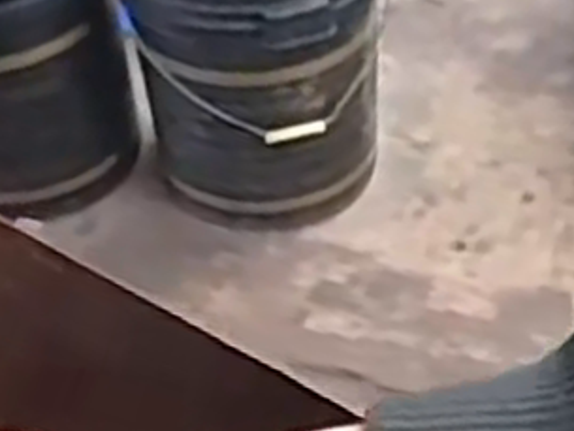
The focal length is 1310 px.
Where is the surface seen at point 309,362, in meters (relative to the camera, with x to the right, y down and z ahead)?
(0.029, 0.186, 1.668)

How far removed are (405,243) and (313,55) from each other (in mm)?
335

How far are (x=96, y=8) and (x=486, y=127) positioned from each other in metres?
0.647

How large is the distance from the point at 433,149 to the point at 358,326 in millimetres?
425

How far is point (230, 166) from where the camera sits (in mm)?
1815

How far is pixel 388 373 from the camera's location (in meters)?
1.631

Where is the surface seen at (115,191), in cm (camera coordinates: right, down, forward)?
(-25.5, -3.7, 199.3)

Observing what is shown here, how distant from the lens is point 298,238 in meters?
1.884

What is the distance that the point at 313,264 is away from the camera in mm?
1843

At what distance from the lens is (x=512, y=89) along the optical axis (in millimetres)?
2169

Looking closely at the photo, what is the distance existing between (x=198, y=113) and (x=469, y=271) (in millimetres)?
432

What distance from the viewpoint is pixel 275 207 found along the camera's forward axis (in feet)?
6.103

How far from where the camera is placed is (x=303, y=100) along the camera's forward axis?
1745mm

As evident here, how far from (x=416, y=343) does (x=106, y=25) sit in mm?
613

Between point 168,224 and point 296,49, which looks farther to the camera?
point 168,224

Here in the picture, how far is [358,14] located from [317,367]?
45.8 cm

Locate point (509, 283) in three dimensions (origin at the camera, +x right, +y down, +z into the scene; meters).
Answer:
(0.307, 0.094, 1.804)

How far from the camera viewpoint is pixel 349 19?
1693 millimetres

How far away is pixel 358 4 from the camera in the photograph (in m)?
1.687
